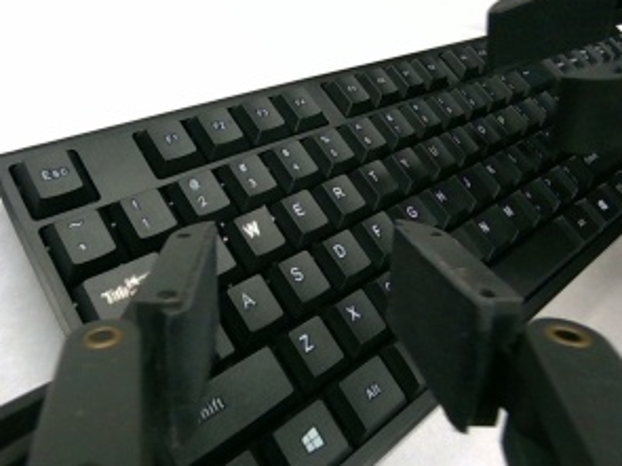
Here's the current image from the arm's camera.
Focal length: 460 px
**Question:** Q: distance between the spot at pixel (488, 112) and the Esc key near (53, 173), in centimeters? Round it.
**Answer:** 20cm

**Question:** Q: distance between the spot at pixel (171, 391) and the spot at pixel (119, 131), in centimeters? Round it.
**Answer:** 10cm

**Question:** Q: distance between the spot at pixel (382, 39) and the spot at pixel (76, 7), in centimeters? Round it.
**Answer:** 17cm

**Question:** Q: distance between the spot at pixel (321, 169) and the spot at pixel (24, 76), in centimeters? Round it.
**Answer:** 12cm

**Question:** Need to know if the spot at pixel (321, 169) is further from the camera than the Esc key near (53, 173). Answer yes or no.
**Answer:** Yes

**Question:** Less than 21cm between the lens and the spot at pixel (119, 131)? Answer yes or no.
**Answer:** Yes

